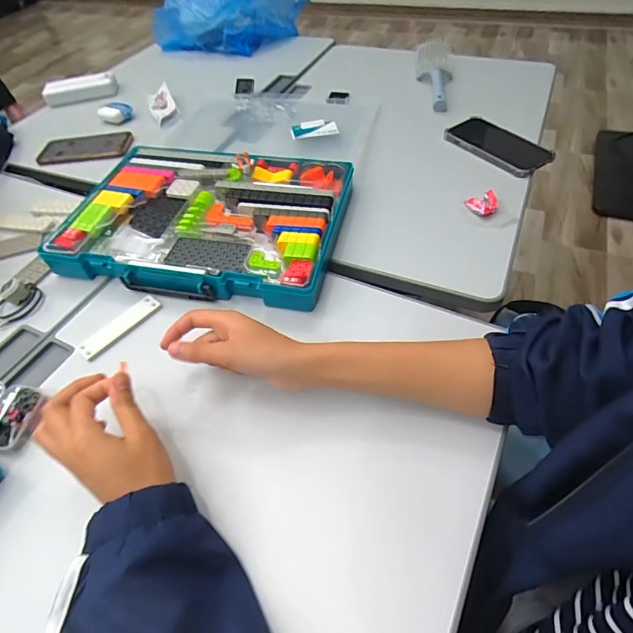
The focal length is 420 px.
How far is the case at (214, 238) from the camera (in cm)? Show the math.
Edges: (44, 237), (326, 268)
Real size ≈ 39.2 cm
Size in pixels = √((326 − 44)² + (268 − 237)²) = 284 px
Distance = focal length × real size ÷ size in pixels = 420 × 39.2 ÷ 284 = 58.0 cm
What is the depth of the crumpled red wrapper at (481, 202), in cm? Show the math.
Edges: (467, 208), (496, 196)
Real size ≈ 4.4 cm
Size in pixels = √((496 − 467)² + (208 − 196)²) = 31 px
Distance = focal length × real size ÷ size in pixels = 420 × 4.4 ÷ 31 = 59.6 cm
